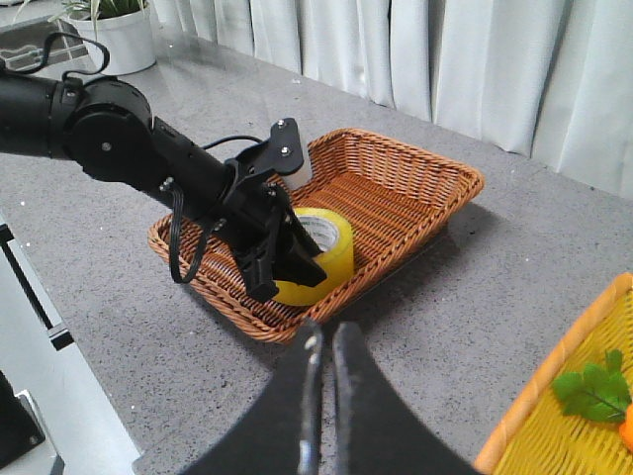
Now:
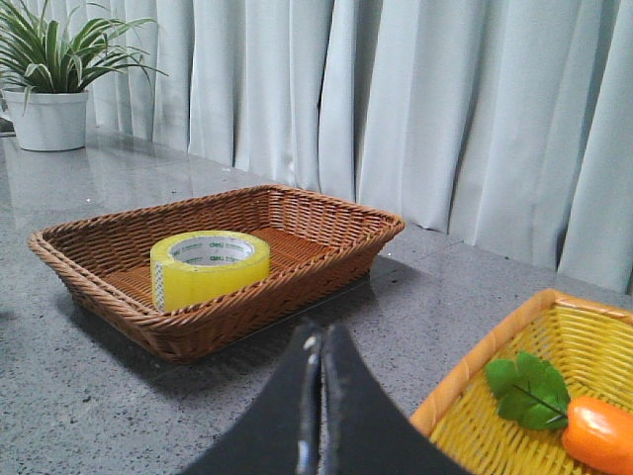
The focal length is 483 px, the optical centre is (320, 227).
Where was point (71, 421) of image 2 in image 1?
[217, 406]
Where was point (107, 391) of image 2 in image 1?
[237, 375]
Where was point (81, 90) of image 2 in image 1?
[143, 6]
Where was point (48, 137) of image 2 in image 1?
[122, 58]
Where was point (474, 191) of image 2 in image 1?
[561, 116]
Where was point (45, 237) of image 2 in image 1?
[160, 233]
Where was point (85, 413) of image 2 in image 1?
[225, 398]
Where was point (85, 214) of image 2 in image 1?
hidden
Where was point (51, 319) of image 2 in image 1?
[179, 299]
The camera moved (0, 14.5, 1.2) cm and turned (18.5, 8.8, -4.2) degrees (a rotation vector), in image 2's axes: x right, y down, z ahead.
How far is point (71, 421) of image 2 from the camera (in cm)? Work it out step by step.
In image 1: (217, 406)
Lens distortion: small
Corrected for the turn = (217, 406) rotated by (-18.5, -8.8, 4.2) degrees = (81, 619)
Disparity in y = 619 − 421 = 198 px
Pixels from centre = 619 − 227 = 392 px
Depth = (focal length × move down − pixels from centre × move ahead) ÷ disparity = (483 × 14.5 − 392 × 1.2) ÷ 198 = (7003.5 − 470.4) ÷ 198 = 6533.1 ÷ 198 = 33.0 cm
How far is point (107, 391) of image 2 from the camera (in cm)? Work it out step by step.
In image 1: (237, 375)
Lens distortion: small
Corrected for the turn = (237, 375) rotated by (-18.5, -8.8, 4.2) degrees = (115, 573)
Disparity in y = 573 − 391 = 182 px
Pixels from centre = 573 − 227 = 346 px
Depth = (focal length × move down − pixels from centre × move ahead) ÷ disparity = (483 × 14.5 − 346 × 1.2) ÷ 182 = (7003.5 − 415.2) ÷ 182 = 6588.3 ÷ 182 = 36.2 cm
